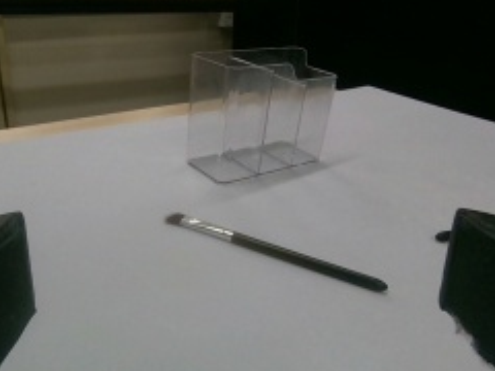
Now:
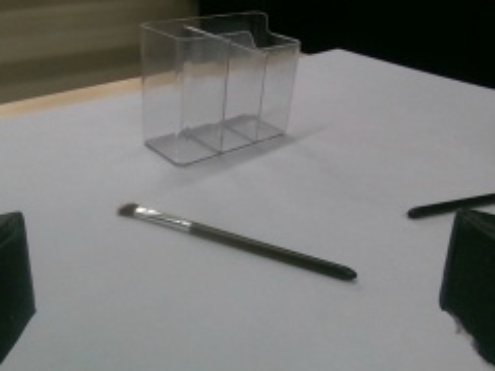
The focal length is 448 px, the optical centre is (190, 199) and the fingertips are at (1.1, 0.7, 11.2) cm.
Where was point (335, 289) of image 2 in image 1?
[366, 300]
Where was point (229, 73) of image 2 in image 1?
[271, 102]
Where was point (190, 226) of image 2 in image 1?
[232, 235]
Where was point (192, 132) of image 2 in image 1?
[233, 155]
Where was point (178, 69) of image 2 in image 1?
[225, 96]
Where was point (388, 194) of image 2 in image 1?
[417, 218]
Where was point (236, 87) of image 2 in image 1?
[275, 115]
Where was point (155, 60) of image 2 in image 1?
[203, 87]
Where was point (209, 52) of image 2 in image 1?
[253, 81]
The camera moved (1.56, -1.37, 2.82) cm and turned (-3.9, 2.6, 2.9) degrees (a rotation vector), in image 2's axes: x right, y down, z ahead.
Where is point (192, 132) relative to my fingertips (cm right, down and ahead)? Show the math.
Same point in image 1: (233, 155)
Lens distortion: small
With the camera's turn undone = (233, 155) rotated by (3.9, -2.6, -2.9) degrees = (210, 123)
Parallax in x = 210 - 192 = 18 px
Pixels from centre = 210 - 190 = 20 px
Depth = (focal length × move right - pixels from centre × move ahead) / parallax = (448 × 1.56 - 20 × 2.82) / 18 = (698.88 - 56.4) / 18 = 642.48 / 18 = 35.7 cm
Right of the camera = (x - centre x) × depth / focal length = (192 - 190) × 35.7 / 448 = 0.2 cm
Down from the camera = (y - centre y) × depth / focal length = (132 - 199) × 35.7 / 448 = -5.3 cm
Offset = (right, down, depth) - fingertips = (0.2, -5.3, 35.7) - (1.1, 0.7, 11.2) = (-0.9, -6.0, 24.5) cm
Would closing now pinch that exact spot? no
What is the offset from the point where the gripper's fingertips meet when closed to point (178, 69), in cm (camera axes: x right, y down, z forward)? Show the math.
Same point in image 1: (225, 96)
Lens distortion: small
With the camera's turn undone = (225, 96) rotated by (3.9, -2.6, -2.9) degrees = (199, 62)
Parallax in x = 199 - 178 = 21 px
Pixels from centre = 199 - 190 = 9 px
Depth = (focal length × move right - pixels from centre × move ahead) / parallax = (448 × 1.56 - 9 × 2.82) / 21 = (698.88 - 25.38) / 21 = 673.5 / 21 = 32.1 cm
Right of the camera = (x - centre x) × depth / focal length = (178 - 190) × 32.1 / 448 = -0.9 cm
Down from the camera = (y - centre y) × depth / focal length = (69 - 199) × 32.1 / 448 = -9.3 cm
Offset = (right, down, depth) - fingertips = (-0.9, -9.3, 32.1) - (1.1, 0.7, 11.2) = (-2.0, -10.0, 20.9) cm
Would closing now pinch that exact spot? no
